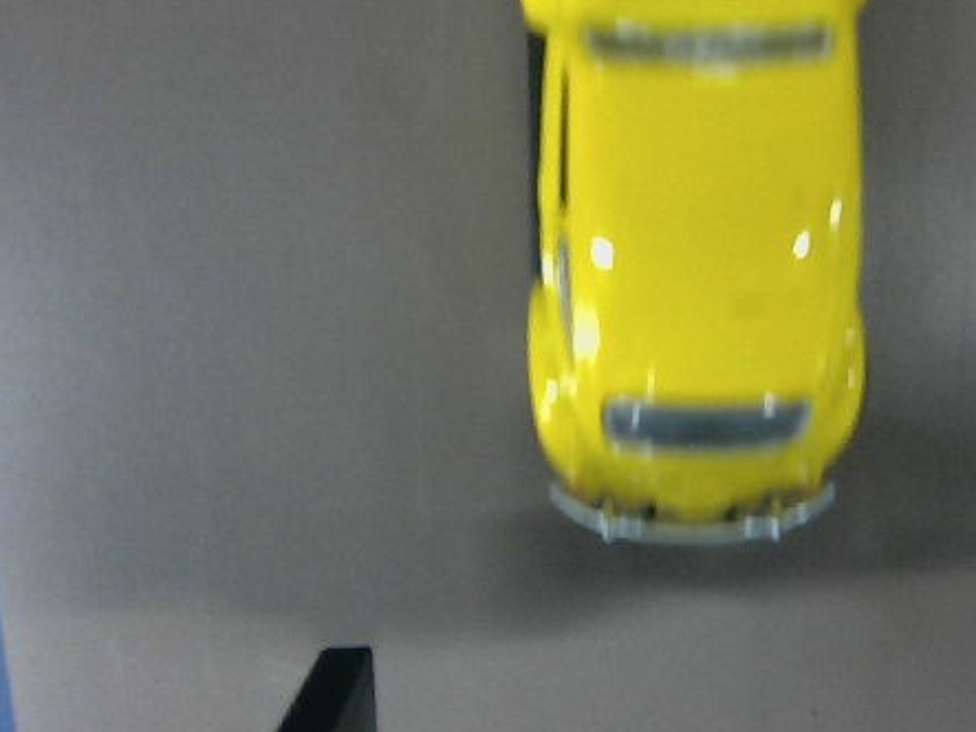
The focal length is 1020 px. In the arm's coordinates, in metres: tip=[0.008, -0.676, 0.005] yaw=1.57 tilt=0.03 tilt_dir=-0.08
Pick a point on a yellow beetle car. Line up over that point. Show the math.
Yellow beetle car: pixel (697, 173)
Where the gripper would land: (675, 638)
Offset right in the picture: about 0.001 m
Offset up in the picture: about 0.078 m
Picture right, in the arm's axes = (cos(yaw), sin(yaw)) = (cos(1.57), sin(1.57)) = (0.001, 1.000)
Picture up, in the arm's axes = (-sin(yaw), cos(yaw)) = (-1.000, 0.001)
Move = offset right * picture right + offset up * picture up = 0.001 * (0.001, 1.000) + 0.078 * (-1.000, 0.001) = (-0.078, 0.001) m
New position = tip + move = (0.008, -0.676) + (-0.078, 0.001) = (-0.070, -0.675) m
Length of the move = sqrt((-0.078)^2 + 0.001^2) = 0.078 m
Lined up already (within 0.02 m)? 0.078 >= 0.02, so no
